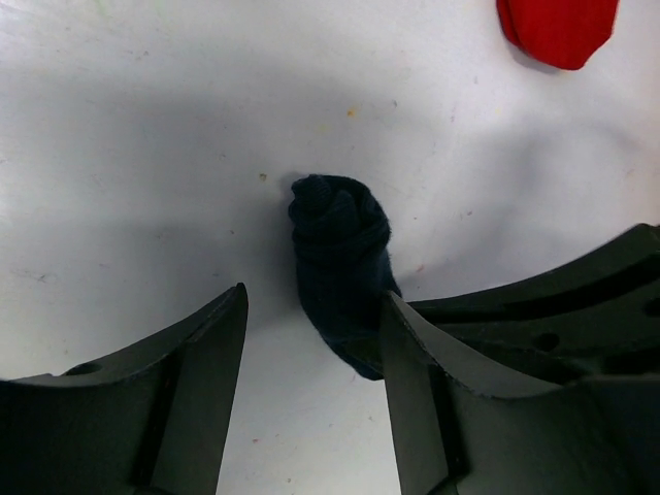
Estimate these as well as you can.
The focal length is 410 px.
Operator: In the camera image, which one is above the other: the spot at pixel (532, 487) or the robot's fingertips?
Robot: the robot's fingertips
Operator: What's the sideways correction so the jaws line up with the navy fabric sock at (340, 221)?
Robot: right 1.0 centimeters
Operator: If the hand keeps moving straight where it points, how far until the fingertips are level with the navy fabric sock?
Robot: 1.3 centimeters
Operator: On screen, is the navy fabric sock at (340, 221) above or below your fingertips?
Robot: above
